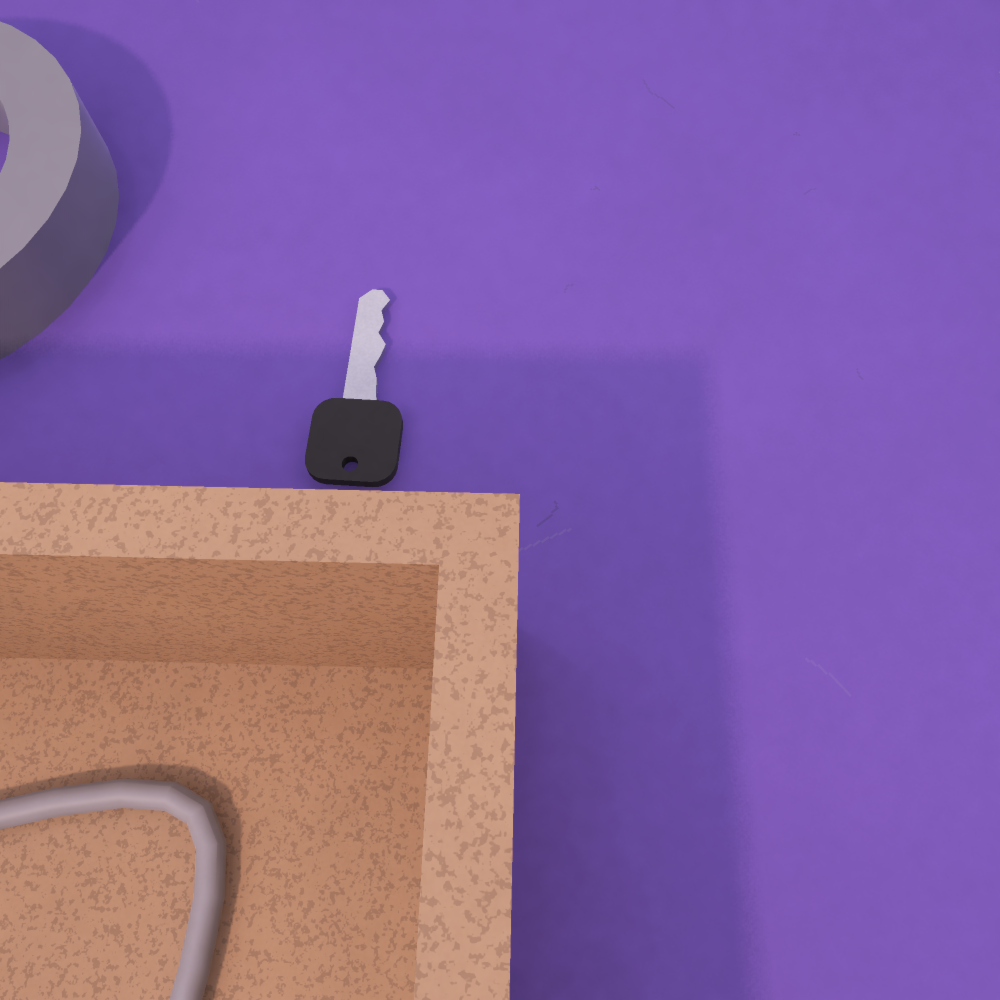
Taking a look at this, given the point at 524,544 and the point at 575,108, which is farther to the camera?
the point at 575,108

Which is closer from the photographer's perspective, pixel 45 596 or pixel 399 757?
pixel 45 596

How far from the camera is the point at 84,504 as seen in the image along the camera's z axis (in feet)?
0.421

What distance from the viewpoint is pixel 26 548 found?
12.6 cm

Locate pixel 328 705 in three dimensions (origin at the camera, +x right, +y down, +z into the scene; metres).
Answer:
(-0.037, 0.045, 0.188)

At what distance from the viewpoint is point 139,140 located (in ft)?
0.839

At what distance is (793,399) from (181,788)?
16.9 cm

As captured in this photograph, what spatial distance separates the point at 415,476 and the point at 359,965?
106mm

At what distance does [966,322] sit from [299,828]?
0.679 ft

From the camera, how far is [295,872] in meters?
0.175

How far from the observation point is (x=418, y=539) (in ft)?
0.413

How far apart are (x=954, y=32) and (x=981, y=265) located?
90mm

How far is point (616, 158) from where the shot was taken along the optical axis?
25.2 centimetres

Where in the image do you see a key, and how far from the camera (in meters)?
[358, 413], 0.216 meters

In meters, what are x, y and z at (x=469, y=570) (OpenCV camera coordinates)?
(-0.004, 0.010, 0.124)

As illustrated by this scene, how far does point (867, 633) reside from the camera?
0.196 meters

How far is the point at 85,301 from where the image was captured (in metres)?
0.233
